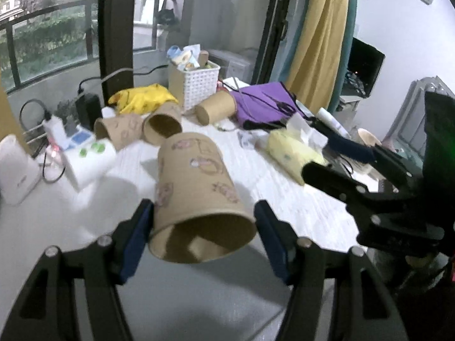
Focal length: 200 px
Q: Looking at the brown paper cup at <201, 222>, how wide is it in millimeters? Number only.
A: 49
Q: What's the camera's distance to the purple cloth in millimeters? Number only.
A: 472
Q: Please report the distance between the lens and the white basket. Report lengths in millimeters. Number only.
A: 413
